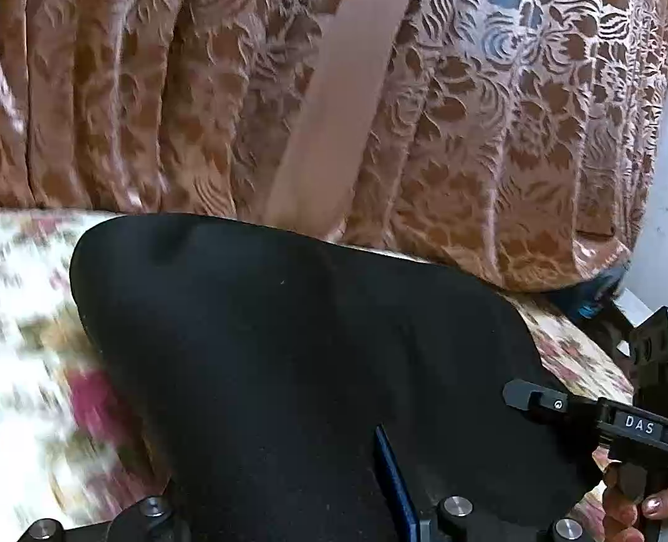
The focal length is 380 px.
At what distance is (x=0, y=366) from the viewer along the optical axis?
174 mm

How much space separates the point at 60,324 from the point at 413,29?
22.04 inches

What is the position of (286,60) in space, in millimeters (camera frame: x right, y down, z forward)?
(-59, -298, 476)

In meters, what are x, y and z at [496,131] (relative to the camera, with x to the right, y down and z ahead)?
(0.284, -0.253, 0.602)

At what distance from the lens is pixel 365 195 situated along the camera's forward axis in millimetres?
637

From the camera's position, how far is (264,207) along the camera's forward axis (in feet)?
1.813

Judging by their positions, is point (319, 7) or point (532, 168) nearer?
point (319, 7)

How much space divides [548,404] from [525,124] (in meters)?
0.581

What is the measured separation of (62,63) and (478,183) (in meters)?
0.662

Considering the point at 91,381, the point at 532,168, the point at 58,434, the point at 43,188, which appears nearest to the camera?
the point at 58,434

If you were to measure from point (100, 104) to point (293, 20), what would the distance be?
0.905 feet

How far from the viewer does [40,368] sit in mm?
191

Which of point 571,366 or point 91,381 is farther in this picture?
point 571,366

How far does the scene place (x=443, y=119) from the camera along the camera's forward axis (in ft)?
2.011

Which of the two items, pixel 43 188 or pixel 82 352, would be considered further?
pixel 43 188

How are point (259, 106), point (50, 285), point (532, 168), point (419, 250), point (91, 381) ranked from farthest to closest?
1. point (419, 250)
2. point (532, 168)
3. point (259, 106)
4. point (50, 285)
5. point (91, 381)

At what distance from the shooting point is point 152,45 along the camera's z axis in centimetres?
35.5

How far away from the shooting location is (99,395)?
19.9 centimetres

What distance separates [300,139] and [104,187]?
268 millimetres

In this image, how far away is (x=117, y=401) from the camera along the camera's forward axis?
0.202 m

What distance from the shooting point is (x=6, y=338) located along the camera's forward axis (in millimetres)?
195

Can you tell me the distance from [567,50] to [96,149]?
0.760 meters

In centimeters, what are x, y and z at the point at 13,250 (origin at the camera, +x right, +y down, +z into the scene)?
(-31.3, -3.5, 28.2)
